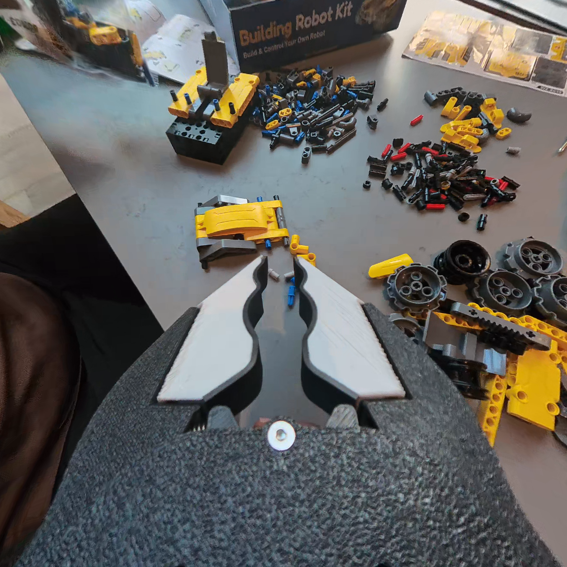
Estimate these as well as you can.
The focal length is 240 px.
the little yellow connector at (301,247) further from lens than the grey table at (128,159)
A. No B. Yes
A
